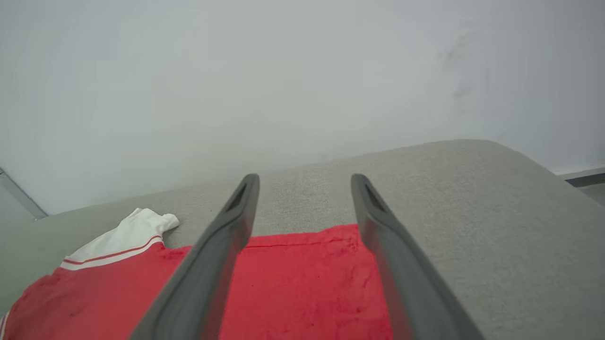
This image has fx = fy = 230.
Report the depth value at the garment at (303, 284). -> around 22.6 cm
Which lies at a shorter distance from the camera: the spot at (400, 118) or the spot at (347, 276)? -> the spot at (347, 276)
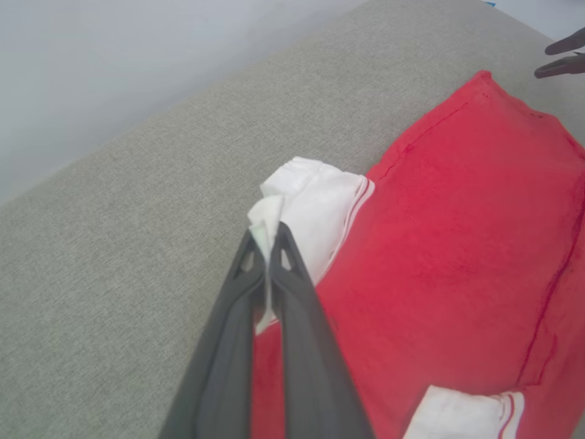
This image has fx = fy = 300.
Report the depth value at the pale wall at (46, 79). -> around 35.3 cm
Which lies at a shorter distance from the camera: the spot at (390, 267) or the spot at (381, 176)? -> the spot at (390, 267)
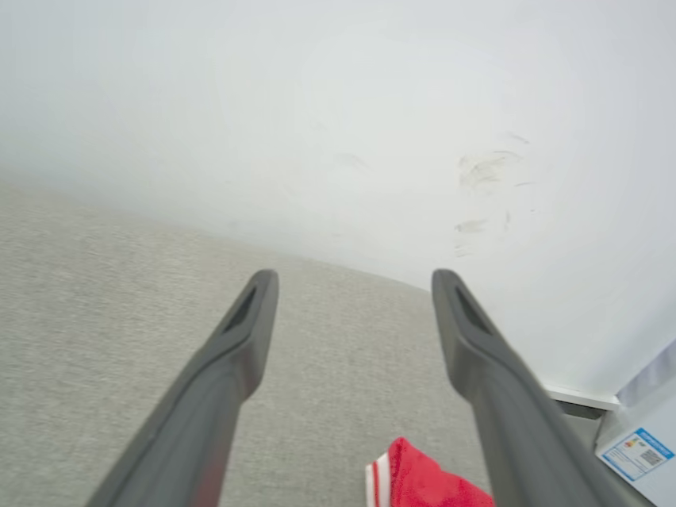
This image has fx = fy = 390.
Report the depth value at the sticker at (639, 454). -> around 74.2 cm
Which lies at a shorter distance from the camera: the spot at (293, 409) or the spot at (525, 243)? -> the spot at (293, 409)
